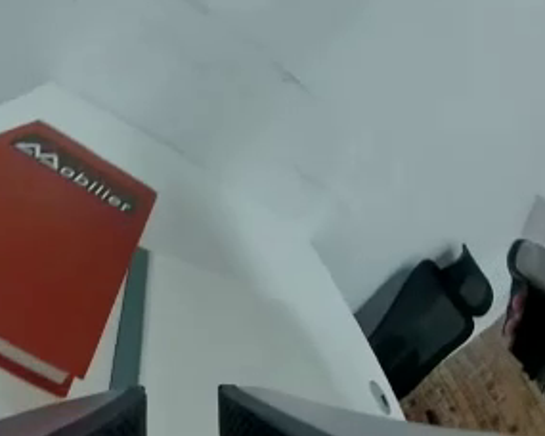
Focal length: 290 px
The spot at pixel (x=303, y=144) sits 73 centimeters from the camera.
Depth comparison of the spot at pixel (x=415, y=186) and the spot at pixel (x=169, y=171): the farther is the spot at pixel (x=415, y=186).
The z-distance from the camera to the spot at pixel (x=392, y=377) is 115 centimeters.
The photo places the spot at pixel (x=196, y=62) at a depth of 54 centimeters.
